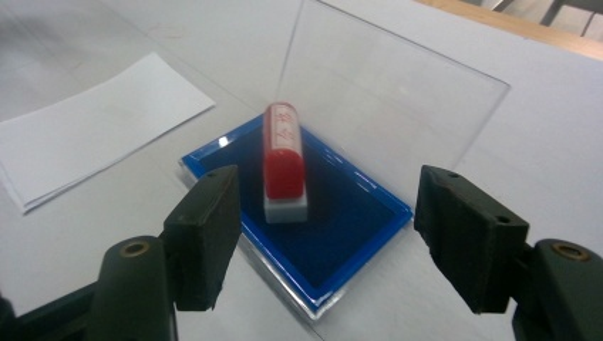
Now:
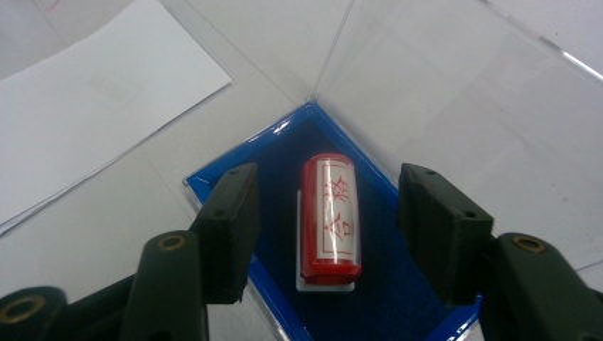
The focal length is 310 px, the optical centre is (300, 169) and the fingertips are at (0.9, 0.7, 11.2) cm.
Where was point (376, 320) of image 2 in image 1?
[327, 236]
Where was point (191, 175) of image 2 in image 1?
[185, 155]
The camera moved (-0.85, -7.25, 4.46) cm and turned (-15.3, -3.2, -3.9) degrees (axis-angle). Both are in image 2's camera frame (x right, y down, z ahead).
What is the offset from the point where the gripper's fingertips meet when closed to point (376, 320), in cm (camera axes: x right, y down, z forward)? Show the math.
Same point in image 1: (327, 236)
Lens distortion: small
Without the rotation = (327, 236) rotated by (15.3, 3.2, 3.9) degrees = (342, 155)
Parallax in y = 155 - 320 = -165 px
Pixels from centre = 155 - 169 = -14 px
Depth = (focal length * move down - pixels from centre * move ahead) / parallax = (310 * (-7.25) - (-14) * 4.46) / (-165) = (-2247.5 - (-62.44)) / (-165) = -2185.06 / (-165) = 13.2 cm
Right of the camera = (x - centre x) * depth / focal length = (376 - 300) * 13.2 / 310 = 3.2 cm
Down from the camera = (y - centre y) * depth / focal length = (320 - 169) * 13.2 / 310 = 6.4 cm
From the fingertips = (right, down, depth) - fingertips = (3.2, 6.4, 13.2) - (0.9, 0.7, 11.2) = (2.3, 5.7, 2.0) cm
Between the fingers? no
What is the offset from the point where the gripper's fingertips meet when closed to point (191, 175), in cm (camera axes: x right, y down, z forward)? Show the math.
Same point in image 1: (185, 155)
Lens distortion: small
Without the rotation = (185, 155) rotated by (15.3, 3.2, 3.9) degrees = (203, 62)
Parallax in y = 62 - 175 = -113 px
Pixels from centre = 62 - 169 = -107 px
Depth = (focal length * move down - pixels from centre * move ahead) / parallax = (310 * (-7.25) - (-107) * 4.46) / (-113) = (-2247.5 - (-477.22)) / (-113) = -1770.28 / (-113) = 15.7 cm
Right of the camera = (x - centre x) * depth / focal length = (191 - 300) * 15.7 / 310 = -5.5 cm
Down from the camera = (y - centre y) * depth / focal length = (175 - 169) * 15.7 / 310 = 0.3 cm
From the fingertips = (right, down, depth) - fingertips = (-5.5, 0.3, 15.7) - (0.9, 0.7, 11.2) = (-6.4, -0.4, 4.5) cm
Between the fingers? no
